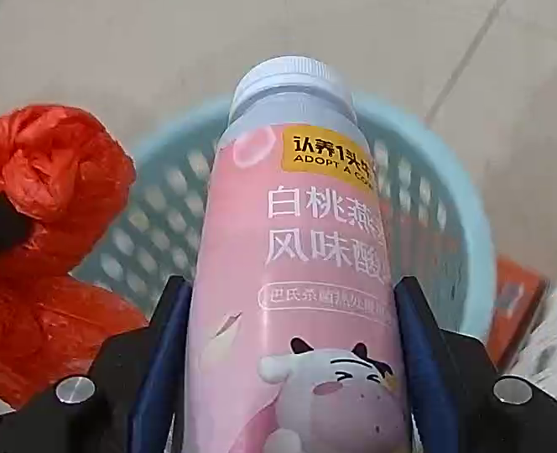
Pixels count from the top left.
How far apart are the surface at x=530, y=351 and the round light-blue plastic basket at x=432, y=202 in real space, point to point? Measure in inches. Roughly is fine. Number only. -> 6
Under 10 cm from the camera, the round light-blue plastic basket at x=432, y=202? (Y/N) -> N.
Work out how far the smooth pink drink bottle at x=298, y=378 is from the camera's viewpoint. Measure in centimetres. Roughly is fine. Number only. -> 9
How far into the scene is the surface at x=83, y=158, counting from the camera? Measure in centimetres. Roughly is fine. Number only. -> 17
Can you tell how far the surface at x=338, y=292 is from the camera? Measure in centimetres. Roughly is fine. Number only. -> 10
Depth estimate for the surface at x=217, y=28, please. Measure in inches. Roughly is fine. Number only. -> 38
